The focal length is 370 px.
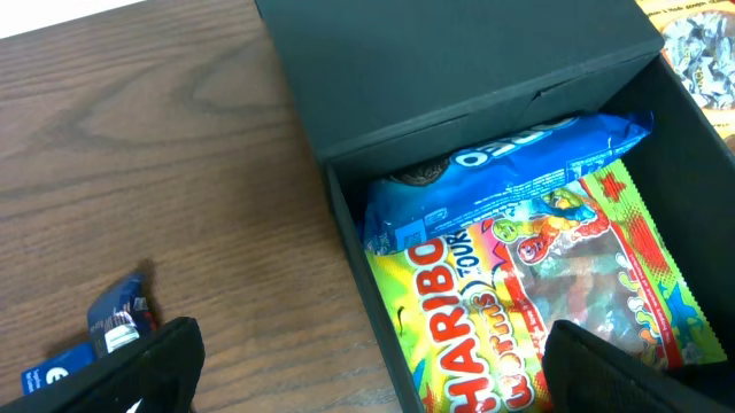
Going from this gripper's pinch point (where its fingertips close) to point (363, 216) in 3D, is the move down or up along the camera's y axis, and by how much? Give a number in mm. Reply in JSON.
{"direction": "up", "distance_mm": 29}

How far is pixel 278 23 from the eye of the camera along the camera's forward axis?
199mm

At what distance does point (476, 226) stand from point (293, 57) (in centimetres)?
14.3

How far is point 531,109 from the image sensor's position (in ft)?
0.681

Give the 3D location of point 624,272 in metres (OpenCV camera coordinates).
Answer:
(0.149, 0.038, 0.217)

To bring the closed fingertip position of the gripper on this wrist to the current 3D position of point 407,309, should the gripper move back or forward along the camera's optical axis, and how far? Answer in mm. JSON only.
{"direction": "forward", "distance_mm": 124}

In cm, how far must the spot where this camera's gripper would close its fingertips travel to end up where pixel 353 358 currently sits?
14.4

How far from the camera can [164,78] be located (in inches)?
10.98

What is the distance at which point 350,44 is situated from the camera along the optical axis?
0.196 metres

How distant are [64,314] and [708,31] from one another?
481 millimetres

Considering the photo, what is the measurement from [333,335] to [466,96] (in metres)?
0.158

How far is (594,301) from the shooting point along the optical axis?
21.5 centimetres

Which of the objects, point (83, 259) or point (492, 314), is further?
point (83, 259)

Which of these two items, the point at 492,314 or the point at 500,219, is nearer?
the point at 492,314

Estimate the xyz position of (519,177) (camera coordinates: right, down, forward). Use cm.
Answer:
(8.4, -1.7, 21.0)

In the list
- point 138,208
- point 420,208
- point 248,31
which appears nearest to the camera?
point 420,208

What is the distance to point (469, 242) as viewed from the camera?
22.7 cm

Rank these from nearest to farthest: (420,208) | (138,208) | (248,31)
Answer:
(420,208)
(138,208)
(248,31)

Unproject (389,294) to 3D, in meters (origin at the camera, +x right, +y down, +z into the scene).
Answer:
(0.011, 0.052, 0.222)

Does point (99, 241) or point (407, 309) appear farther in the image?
point (99, 241)

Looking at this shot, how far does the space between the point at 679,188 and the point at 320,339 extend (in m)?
0.229

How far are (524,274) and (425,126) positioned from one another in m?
0.111

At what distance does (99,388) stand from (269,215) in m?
0.192

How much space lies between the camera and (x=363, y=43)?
197mm

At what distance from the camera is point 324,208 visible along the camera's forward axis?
25.3cm

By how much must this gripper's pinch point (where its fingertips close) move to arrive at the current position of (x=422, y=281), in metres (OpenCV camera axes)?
(0.032, 0.011, 0.129)

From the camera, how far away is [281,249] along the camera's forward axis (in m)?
0.244
